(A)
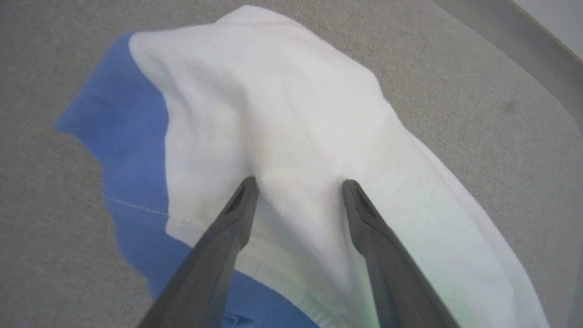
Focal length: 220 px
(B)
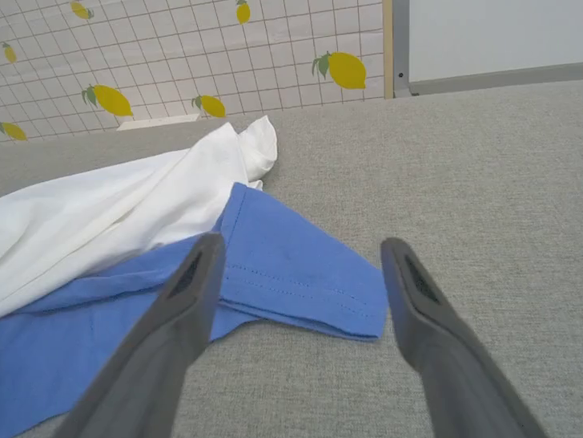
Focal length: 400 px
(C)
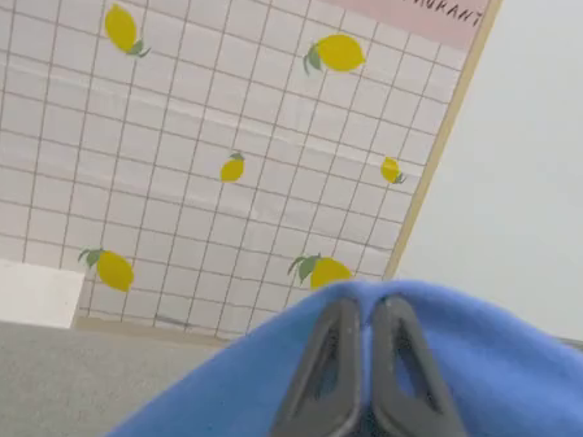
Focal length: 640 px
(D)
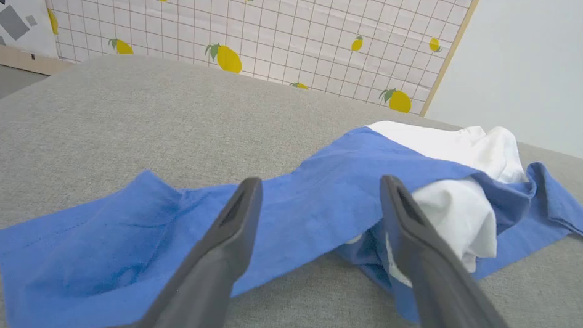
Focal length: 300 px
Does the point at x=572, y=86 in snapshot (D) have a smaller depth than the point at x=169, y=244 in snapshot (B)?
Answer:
no
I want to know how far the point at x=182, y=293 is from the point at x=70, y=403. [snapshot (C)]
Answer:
about 622 mm
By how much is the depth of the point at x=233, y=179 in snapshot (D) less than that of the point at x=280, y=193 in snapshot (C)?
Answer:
692 mm
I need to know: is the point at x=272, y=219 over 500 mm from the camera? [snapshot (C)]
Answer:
yes
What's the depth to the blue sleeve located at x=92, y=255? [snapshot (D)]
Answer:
about 179 mm
